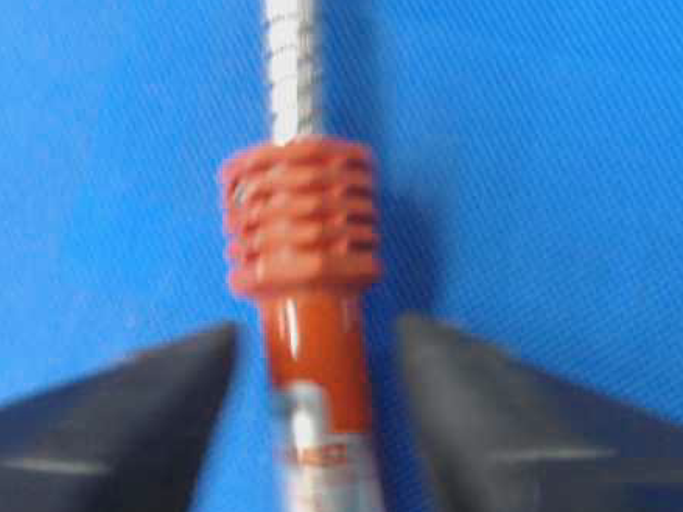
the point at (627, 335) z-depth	163 mm
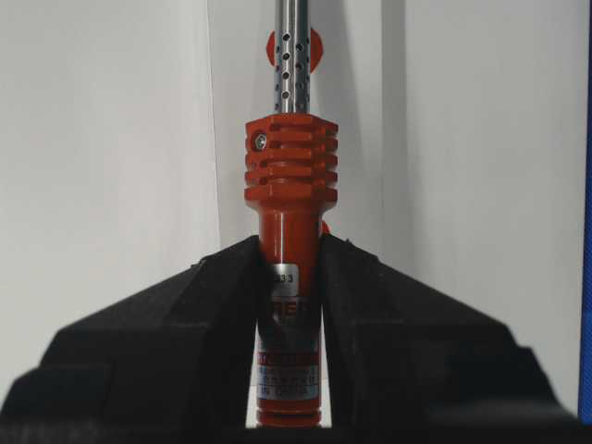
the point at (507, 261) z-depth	226 mm
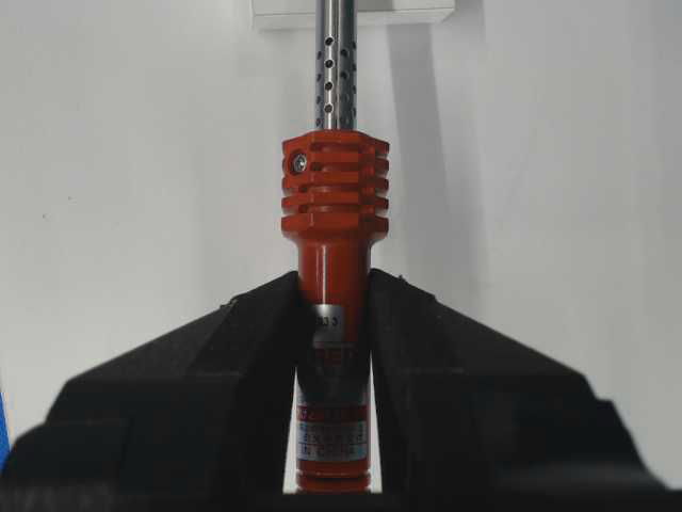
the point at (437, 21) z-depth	203 mm
